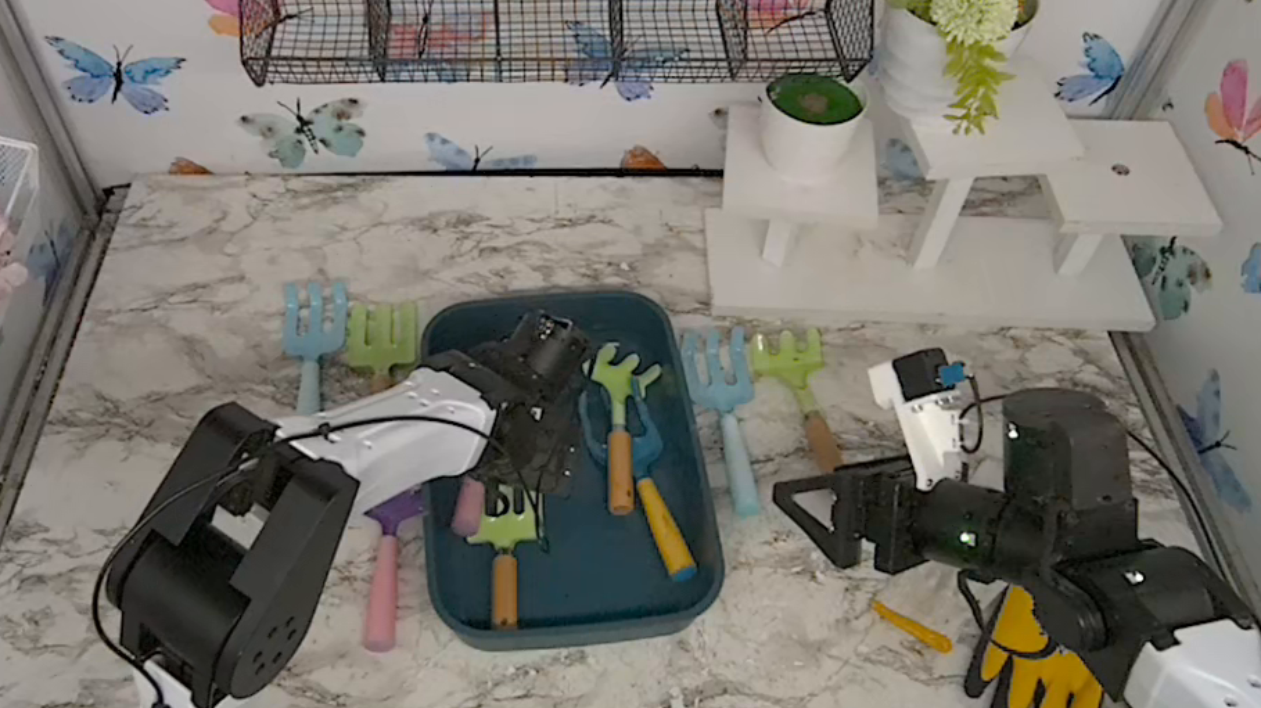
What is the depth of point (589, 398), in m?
1.04
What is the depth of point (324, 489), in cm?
52.6
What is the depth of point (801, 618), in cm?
91.2
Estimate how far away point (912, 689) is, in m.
0.88
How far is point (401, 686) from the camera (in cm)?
87.8
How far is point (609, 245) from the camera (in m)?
1.19
